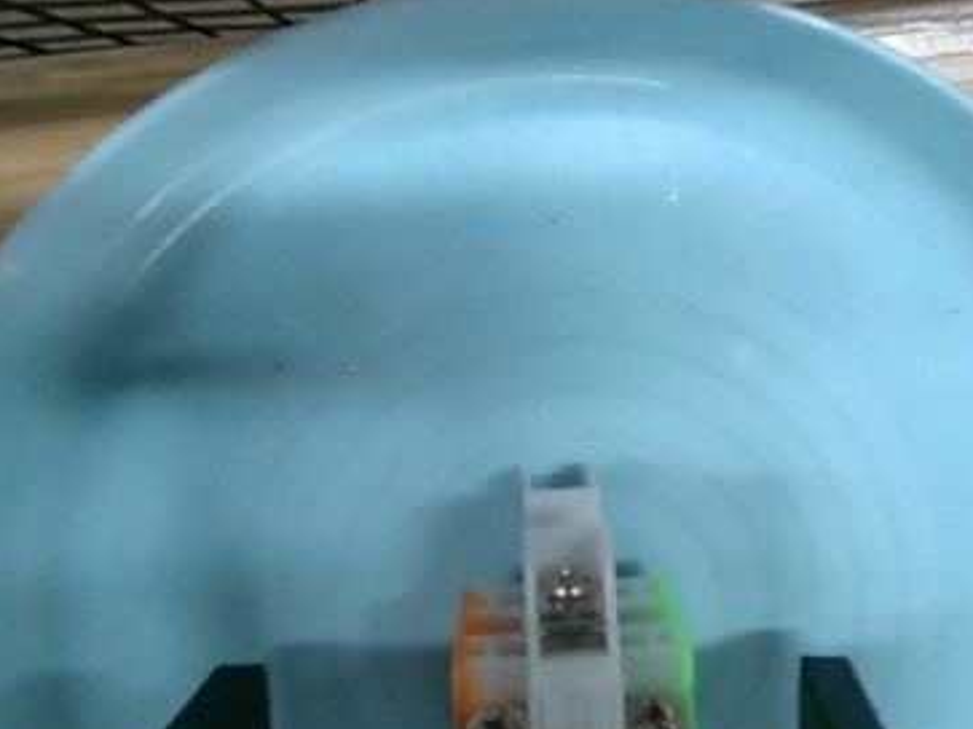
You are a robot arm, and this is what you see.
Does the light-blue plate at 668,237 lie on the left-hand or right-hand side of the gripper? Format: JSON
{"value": "right"}
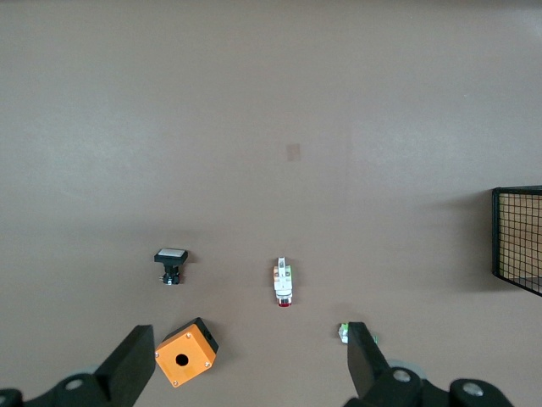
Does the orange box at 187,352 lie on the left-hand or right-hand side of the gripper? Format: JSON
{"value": "left"}
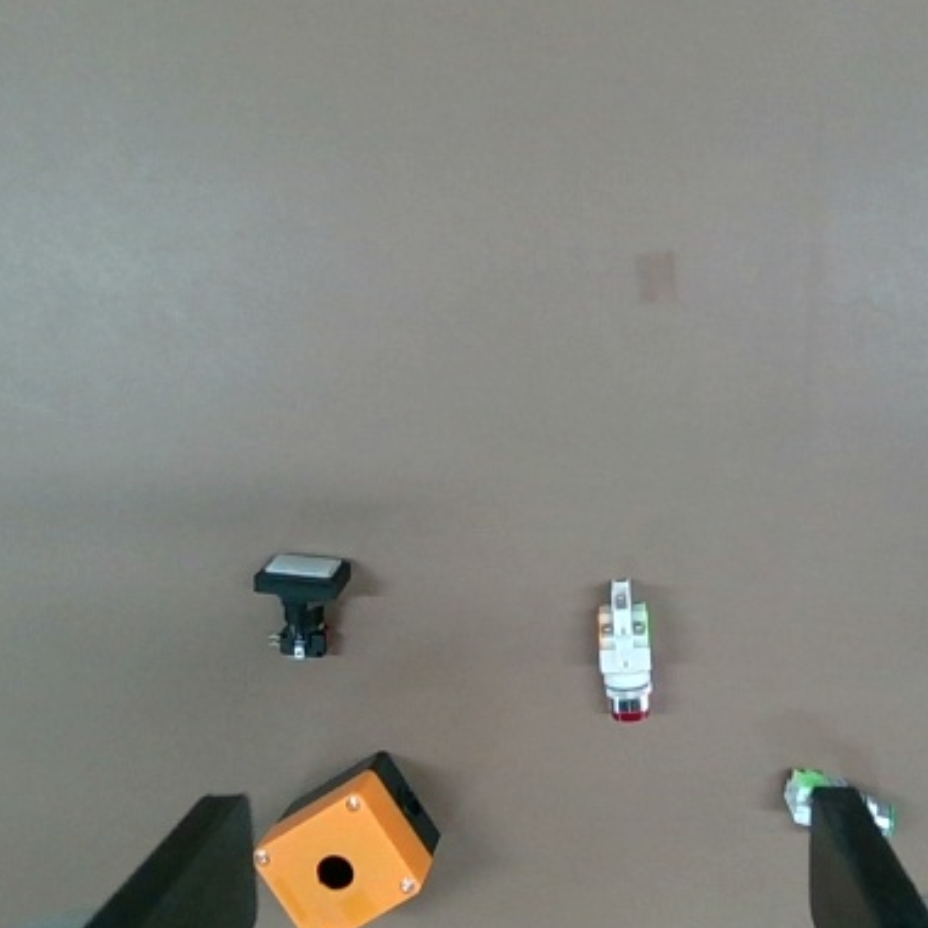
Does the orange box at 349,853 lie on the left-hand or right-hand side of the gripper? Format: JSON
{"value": "left"}
